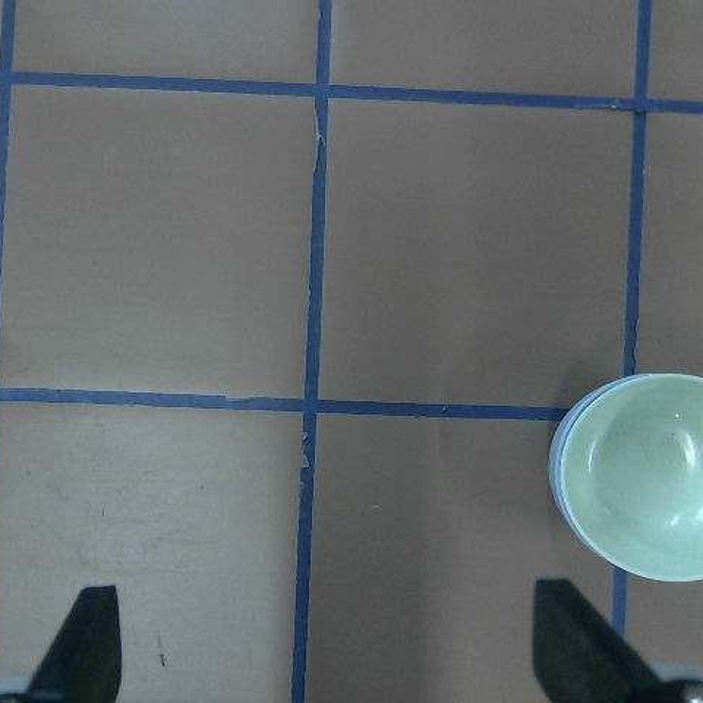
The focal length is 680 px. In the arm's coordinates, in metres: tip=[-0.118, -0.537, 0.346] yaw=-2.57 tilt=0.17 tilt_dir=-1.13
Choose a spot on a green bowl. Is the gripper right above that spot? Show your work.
Green bowl: at (643, 447)
Spot straight below the gripper: (280, 458)
Error right in the image ≈ 0.269 m
Error up in the image ≈ 0.003 m
Image right, in the arm's axes = (cos(yaw), sin(yaw)) = (cos(-2.57), sin(-2.57)) = (-0.841, -0.541)
Image up, in the arm's axes = (-sin(yaw), cos(yaw)) = (0.541, -0.841)
Move = error right × image right + error up × image up = 0.269 × (-0.841, -0.541) + 0.003 × (0.541, -0.841) = (-0.225, -0.148) m
Goal = tip + move = (-0.118, -0.537) + (-0.225, -0.148) = (-0.343, -0.685) m
Length of the move = √((-0.225)² + (-0.148)²) = 0.269 m
Lined up (within 0.02 m)? 0.269 ≥ 0.02, so no
